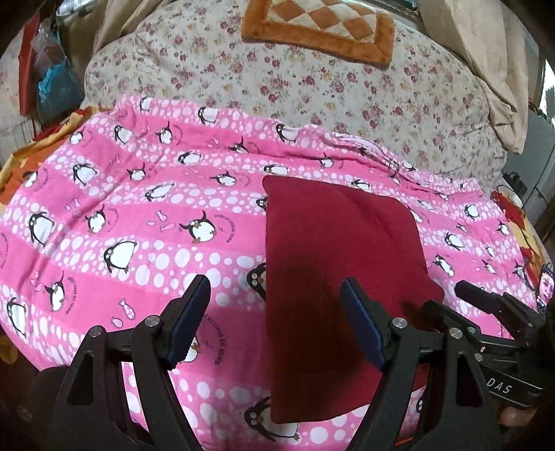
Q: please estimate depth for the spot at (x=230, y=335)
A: About 17.8 centimetres
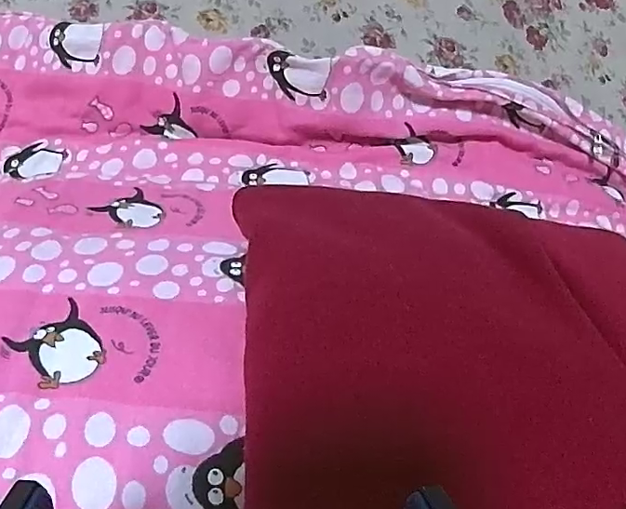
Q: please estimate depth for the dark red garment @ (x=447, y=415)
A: About 16.0 centimetres
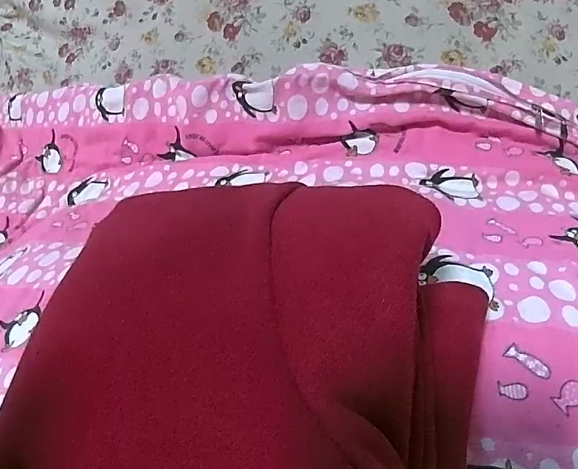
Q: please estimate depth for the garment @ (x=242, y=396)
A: About 12.8 centimetres
